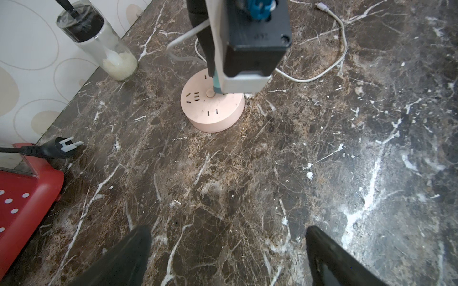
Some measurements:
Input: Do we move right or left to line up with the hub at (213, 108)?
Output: left
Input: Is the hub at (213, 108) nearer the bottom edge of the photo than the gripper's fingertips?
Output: no
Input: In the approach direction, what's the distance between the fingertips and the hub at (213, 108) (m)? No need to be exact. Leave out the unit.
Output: 0.17
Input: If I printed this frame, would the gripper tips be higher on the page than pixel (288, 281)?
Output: yes
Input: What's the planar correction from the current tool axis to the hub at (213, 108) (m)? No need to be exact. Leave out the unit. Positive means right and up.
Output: (-0.02, 0.02)
